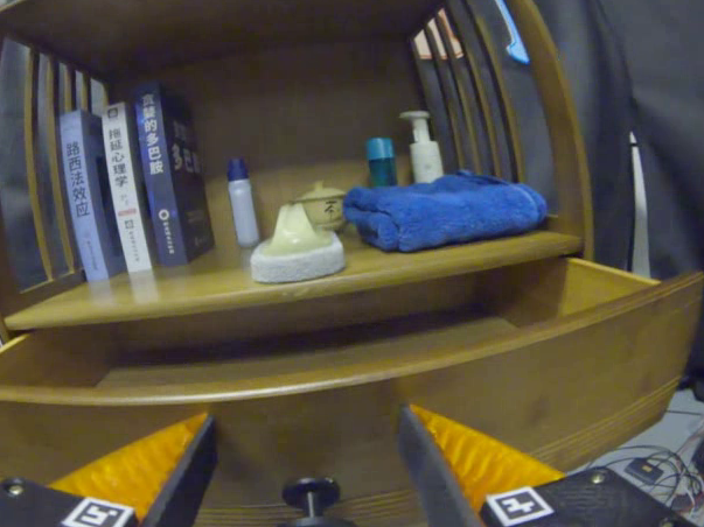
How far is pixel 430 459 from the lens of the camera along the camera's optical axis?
102mm

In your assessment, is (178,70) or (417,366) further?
(178,70)

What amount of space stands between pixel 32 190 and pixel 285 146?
392mm

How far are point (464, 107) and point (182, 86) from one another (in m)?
0.45

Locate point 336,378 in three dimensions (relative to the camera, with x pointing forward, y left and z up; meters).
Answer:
(0.140, 0.005, -0.050)

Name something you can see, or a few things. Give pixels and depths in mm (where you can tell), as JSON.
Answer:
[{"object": "blue folded towel", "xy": [446, 210], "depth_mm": 325}, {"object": "teal bottle", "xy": [380, 163], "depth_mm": 532}, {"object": "dark round knob", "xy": [311, 498], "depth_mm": 130}, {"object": "white bottle", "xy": [242, 202], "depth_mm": 498}, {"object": "pump bottle", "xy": [422, 146], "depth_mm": 541}, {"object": "countertop", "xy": [203, 286]}]

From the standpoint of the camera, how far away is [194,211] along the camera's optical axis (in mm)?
496

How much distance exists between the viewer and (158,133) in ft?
1.31

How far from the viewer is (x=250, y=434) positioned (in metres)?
0.14

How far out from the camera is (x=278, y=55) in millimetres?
551

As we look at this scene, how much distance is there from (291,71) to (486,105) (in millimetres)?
335

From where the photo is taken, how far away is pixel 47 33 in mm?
256

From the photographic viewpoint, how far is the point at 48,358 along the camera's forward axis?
0.27m

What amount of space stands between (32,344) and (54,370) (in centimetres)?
4.2

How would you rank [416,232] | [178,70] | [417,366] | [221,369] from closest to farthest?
[417,366]
[416,232]
[221,369]
[178,70]

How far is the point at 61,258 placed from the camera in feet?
1.17

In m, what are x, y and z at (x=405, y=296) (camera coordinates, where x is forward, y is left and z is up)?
(0.466, -0.067, -0.046)

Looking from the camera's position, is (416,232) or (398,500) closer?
(398,500)
